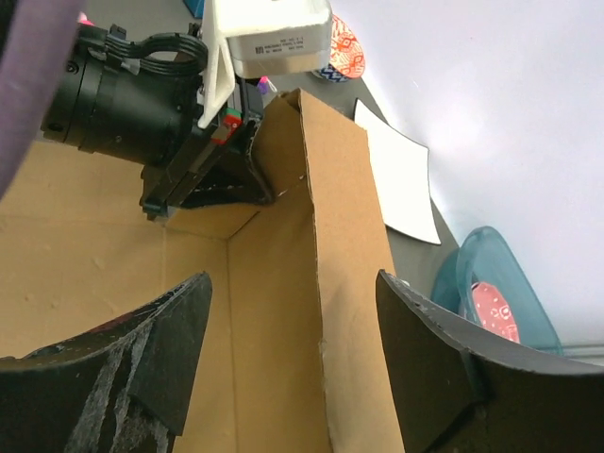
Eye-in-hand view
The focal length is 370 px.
Between the spot at (123, 83) and the spot at (467, 312), the object deeper in the scene is the spot at (467, 312).
The range from the camera to the spot at (21, 238) is 26.9 cm.
The distance from the camera to the spot at (243, 177) is 25.6 cm.
Of the spot at (406, 57) and the spot at (220, 174), the one nearer the lens is the spot at (220, 174).
The camera sees the spot at (423, 99) at a depth of 70.0 cm.
